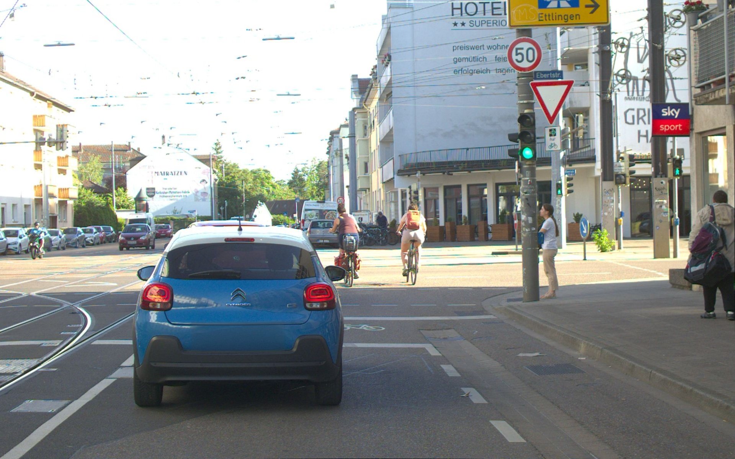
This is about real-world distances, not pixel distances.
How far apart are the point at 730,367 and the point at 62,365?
6687 mm

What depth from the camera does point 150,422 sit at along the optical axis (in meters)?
9.90

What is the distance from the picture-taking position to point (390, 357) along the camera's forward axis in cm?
1490

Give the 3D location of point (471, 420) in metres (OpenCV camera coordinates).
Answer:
(0.82, 1.52, 10.22)

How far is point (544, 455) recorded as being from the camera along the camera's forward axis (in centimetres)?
870

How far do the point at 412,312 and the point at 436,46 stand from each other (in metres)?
52.6

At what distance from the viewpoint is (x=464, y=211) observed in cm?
7271

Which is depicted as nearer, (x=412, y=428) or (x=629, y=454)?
(x=629, y=454)

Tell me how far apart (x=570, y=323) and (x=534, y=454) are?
8909mm

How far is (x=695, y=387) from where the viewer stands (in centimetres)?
1080

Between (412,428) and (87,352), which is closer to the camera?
(412,428)

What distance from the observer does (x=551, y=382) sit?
1238cm

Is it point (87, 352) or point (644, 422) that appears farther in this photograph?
point (87, 352)

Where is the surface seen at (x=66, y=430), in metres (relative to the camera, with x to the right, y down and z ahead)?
(-2.17, 1.49, 9.54)

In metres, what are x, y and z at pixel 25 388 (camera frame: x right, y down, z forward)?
(-3.11, 1.49, 12.02)

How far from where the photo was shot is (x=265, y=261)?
33.6 ft

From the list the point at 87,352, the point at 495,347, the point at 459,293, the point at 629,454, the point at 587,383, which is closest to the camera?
the point at 629,454

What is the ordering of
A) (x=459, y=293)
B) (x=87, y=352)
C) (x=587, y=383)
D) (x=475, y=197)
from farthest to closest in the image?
(x=475, y=197) > (x=459, y=293) > (x=87, y=352) > (x=587, y=383)

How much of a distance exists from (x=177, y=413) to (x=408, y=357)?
5.03 m

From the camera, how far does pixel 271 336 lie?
1006cm

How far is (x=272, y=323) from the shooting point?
10.1m

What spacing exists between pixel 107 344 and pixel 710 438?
8.88 meters

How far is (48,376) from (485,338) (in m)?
6.55
